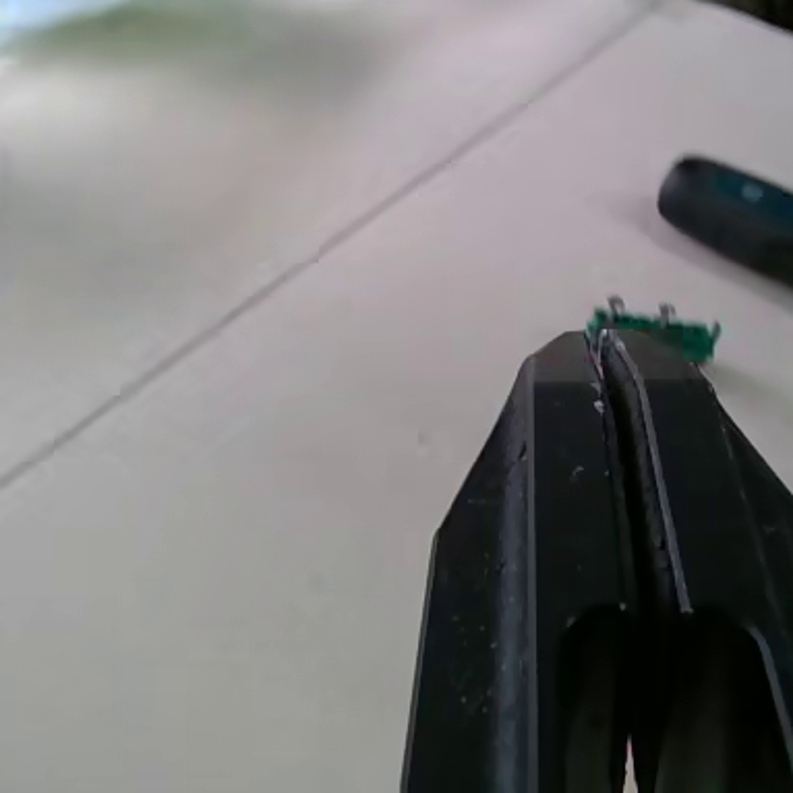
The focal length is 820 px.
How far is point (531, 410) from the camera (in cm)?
7.1
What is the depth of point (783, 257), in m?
0.343
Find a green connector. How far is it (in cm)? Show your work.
Position in the image: (690, 338)
Edges: (593, 314), (717, 342)
Apparent size = sqrt((717 - 593)^2 + (342 - 314)^2) = 127 px
True size: about 4.5 cm
Distance = focal length * true size / apparent size = 820 * 4.5 / 127 = 29.1 cm
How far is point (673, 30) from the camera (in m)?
0.571
